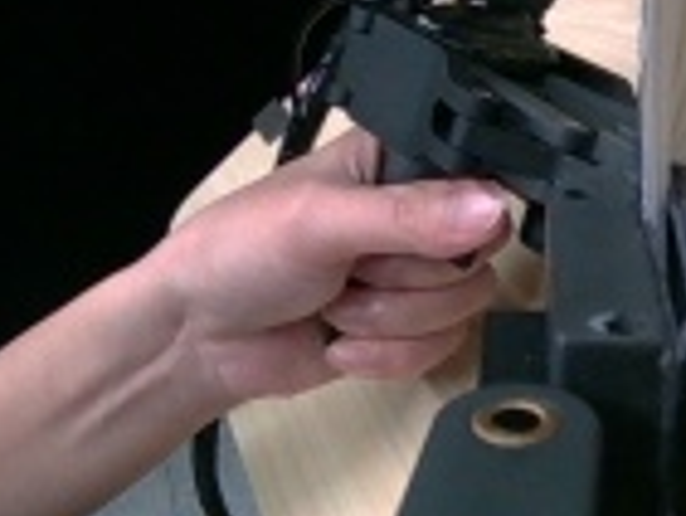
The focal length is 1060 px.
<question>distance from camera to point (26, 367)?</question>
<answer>The range from the camera to point (26, 367) is 35.4 centimeters.</answer>
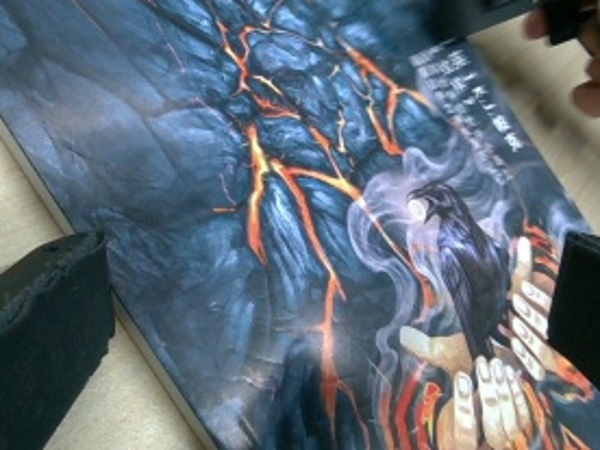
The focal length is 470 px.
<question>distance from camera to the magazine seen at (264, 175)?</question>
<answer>The range from the camera to the magazine seen at (264, 175) is 12.8 centimeters.</answer>
